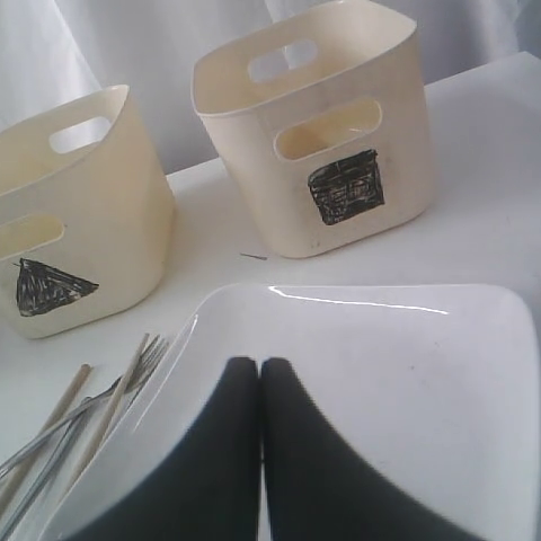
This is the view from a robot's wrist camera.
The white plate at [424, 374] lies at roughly 32.2 cm from the camera.
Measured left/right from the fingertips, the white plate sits 10.0 cm to the right.
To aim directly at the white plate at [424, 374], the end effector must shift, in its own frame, down.
